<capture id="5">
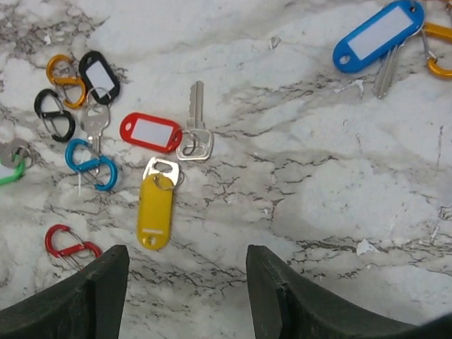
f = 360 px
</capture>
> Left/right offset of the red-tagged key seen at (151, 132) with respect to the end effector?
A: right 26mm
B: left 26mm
B
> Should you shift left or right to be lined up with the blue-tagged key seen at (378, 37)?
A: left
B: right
B
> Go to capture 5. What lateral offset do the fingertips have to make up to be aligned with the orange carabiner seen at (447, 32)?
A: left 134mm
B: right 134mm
B
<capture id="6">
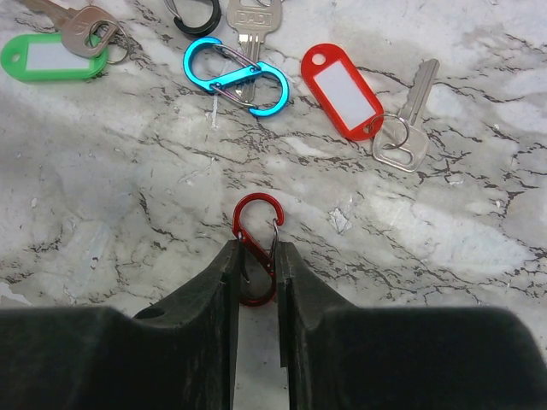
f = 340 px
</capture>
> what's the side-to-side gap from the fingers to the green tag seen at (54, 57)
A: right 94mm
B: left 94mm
B
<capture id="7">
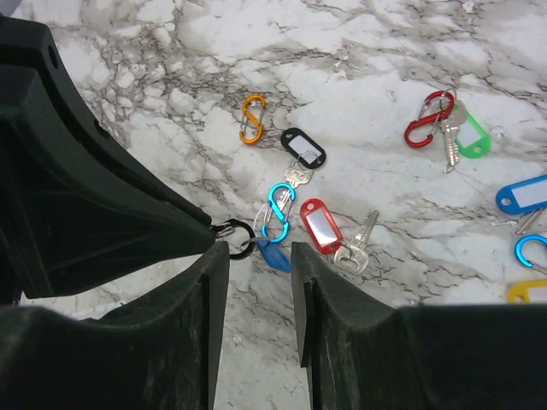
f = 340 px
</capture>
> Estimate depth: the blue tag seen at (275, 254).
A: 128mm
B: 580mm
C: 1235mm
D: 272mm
D
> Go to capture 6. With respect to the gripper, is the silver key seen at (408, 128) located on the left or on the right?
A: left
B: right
B
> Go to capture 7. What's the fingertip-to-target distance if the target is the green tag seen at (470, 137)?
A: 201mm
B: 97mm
A
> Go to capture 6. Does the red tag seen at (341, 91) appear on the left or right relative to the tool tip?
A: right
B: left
A
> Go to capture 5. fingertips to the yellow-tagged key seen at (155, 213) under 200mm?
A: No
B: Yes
B
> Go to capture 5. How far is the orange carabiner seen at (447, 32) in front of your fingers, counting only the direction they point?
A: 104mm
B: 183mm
A
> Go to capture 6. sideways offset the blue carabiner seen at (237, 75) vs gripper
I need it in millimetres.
left 9mm
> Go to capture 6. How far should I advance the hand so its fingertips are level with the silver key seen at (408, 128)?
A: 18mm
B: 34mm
B
